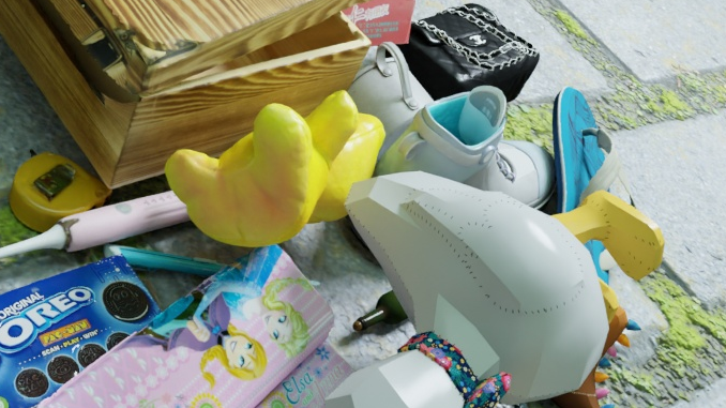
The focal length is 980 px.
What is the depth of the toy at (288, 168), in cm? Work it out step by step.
Edges: (191, 220), (382, 123)
Physical size ≈ 15.7 cm
Size in pixels = √((382 − 191)² + (220 − 123)²) = 214 px
Depth = focal length × physical size ÷ size in pixels = 980 × 15.7 ÷ 214 = 71.9 cm
